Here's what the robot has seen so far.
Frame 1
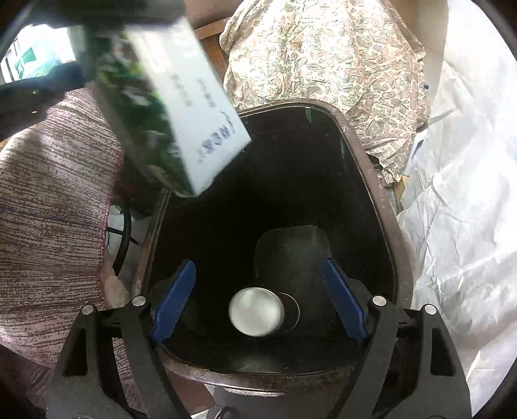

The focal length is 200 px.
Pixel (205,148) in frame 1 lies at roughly 0.078 metres from the camera.
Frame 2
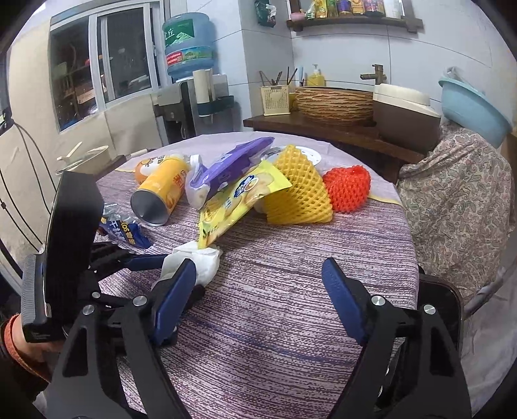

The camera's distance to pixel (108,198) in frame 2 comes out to 0.372 metres.
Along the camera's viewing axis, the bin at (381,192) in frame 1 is 0.134 metres out.
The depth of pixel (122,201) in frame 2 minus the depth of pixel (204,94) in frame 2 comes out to -0.421 metres.
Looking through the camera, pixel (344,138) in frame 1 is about 0.175 metres away.
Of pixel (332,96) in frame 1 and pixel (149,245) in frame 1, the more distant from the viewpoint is pixel (332,96) in frame 1.
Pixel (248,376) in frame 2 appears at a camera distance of 0.115 metres.
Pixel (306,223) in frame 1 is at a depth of 0.410 metres.
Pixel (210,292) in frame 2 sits 0.184 metres from the camera.
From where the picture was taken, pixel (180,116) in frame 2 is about 0.866 metres away.
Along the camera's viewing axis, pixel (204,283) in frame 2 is 0.183 metres out.
